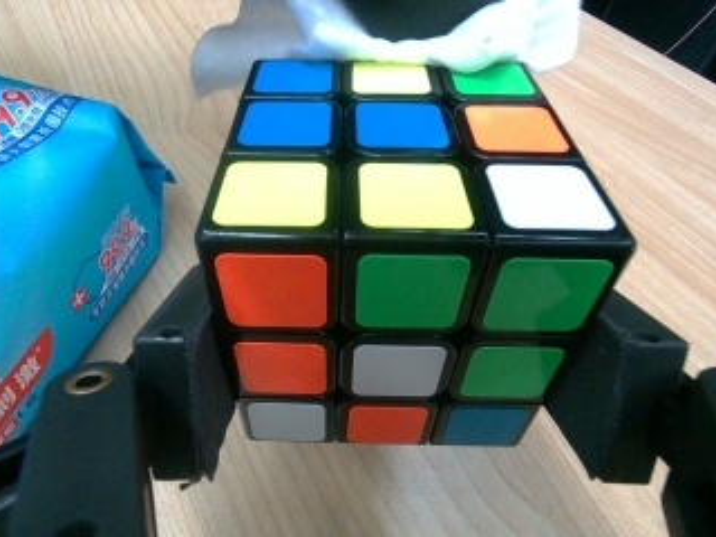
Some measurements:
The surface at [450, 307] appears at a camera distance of 6.2 cm.
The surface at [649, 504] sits 15.7 cm from the camera.
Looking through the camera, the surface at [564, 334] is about 6.6 cm away.
